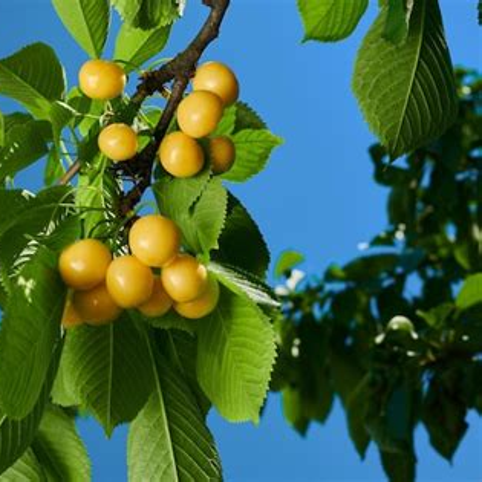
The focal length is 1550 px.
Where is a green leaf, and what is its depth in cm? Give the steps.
Pixel: (29, 332)
Edge pixels: (13, 416), (45, 248)
Size in the image = √((45 - 13)² + (416 - 248)²) = 171 px
Real size ≈ 6.9 cm
Depth = focal length × real size / size in the image = 1550 × 6.9 / 171 = 62.5 cm
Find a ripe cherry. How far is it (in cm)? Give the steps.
Pixel: (84, 263)
Edge pixels: (65, 282), (106, 247)
Size in the image = √((106 - 65)² + (282 - 247)²) = 54 px
Real size ≈ 2.2 cm
Depth = focal length × real size / size in the image = 1550 × 2.2 / 54 = 63.1 cm
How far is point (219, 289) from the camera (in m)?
0.679
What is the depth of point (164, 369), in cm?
71.8
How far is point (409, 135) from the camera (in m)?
0.713
